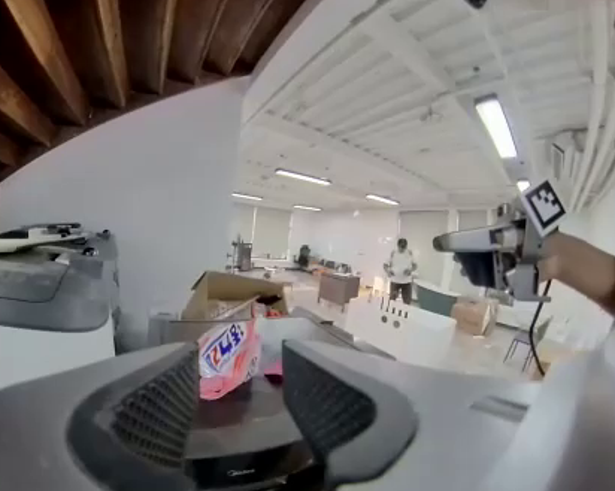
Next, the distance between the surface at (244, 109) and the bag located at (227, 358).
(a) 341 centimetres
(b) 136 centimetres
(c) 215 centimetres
(c)
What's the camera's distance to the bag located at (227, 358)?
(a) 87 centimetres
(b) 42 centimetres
(b)
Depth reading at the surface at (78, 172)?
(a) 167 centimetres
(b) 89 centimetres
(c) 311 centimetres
(b)
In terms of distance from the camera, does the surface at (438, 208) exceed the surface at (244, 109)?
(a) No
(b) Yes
(b)
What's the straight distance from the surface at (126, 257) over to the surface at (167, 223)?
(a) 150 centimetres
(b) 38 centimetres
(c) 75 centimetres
(b)
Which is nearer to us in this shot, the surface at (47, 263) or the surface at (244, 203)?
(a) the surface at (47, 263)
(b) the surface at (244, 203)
(a)
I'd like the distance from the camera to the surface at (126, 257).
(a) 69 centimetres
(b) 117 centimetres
(b)
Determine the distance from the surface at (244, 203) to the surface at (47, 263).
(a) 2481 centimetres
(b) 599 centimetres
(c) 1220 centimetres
(b)
